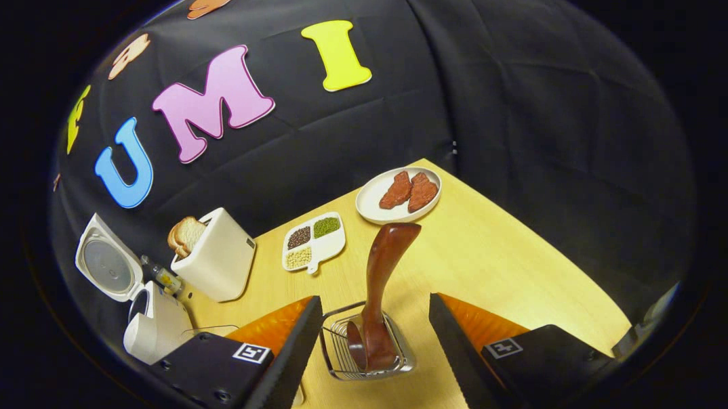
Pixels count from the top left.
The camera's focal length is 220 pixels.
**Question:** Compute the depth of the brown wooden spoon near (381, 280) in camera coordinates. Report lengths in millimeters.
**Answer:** 149 mm

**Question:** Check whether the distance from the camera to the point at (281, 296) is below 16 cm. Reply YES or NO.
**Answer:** NO

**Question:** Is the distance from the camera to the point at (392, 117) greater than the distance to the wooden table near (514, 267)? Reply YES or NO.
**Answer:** YES

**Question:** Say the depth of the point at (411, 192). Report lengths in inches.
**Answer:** 18 in

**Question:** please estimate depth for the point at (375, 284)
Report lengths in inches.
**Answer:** 6 in

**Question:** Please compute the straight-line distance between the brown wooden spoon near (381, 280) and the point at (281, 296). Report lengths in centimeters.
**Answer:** 31 cm

